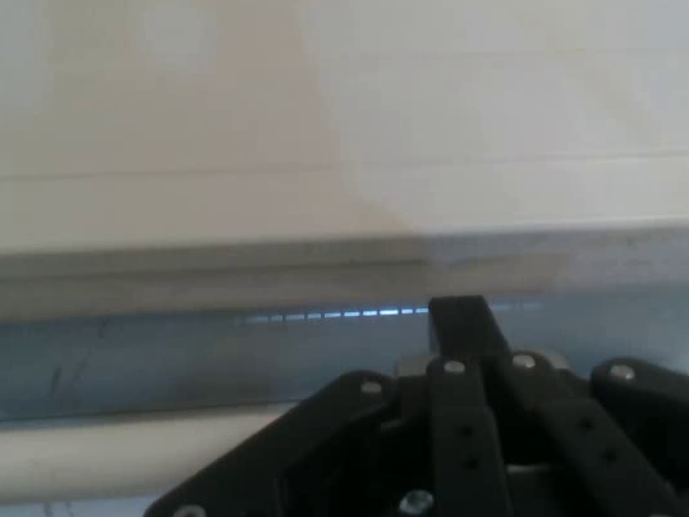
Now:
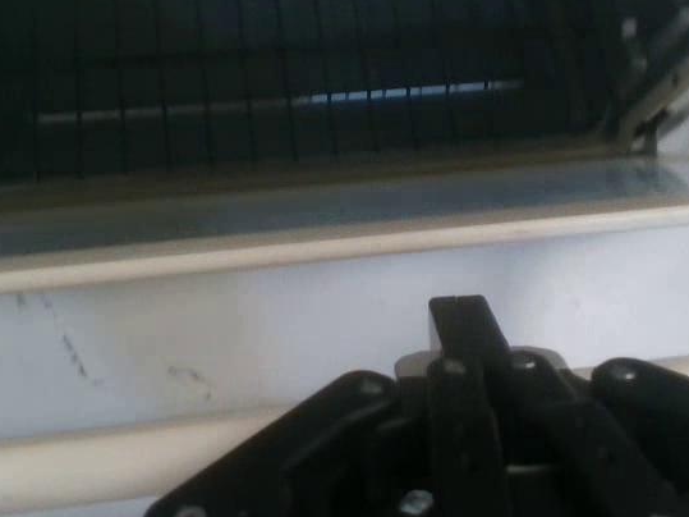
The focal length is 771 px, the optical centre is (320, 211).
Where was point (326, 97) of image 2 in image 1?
[356, 316]
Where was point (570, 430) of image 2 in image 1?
on the gripper
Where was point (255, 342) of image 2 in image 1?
out of view
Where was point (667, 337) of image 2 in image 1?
out of view
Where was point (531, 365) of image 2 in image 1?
on the gripper
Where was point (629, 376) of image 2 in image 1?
on the gripper
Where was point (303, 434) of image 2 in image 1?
on the gripper
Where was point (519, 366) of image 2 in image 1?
on the gripper
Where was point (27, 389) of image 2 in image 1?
out of view
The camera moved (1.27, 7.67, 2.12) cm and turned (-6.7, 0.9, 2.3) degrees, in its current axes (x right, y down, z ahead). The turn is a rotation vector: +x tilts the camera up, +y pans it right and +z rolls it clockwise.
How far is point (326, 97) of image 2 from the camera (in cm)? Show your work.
Same point in image 1: (356, 316)
Lens distortion: small
Without the rotation = (356, 316) rotated by (6.7, -0.9, -2.3) degrees = (346, 224)
Disparity in y = 224 - 97 = 127 px
Pixels from centre = 224 - 211 = 13 px
Depth = (focal length * move down - pixels from centre * move ahead) / disparity = (771 * 7.67 - 13 * 2.12) / 127 = (5913.57 - 27.56) / 127 = 5886.01 / 127 = 46.3 cm
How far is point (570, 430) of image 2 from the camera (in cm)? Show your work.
Same point in image 1: it moves with the camera, so can't triangulate
Depth: about 11.0 cm
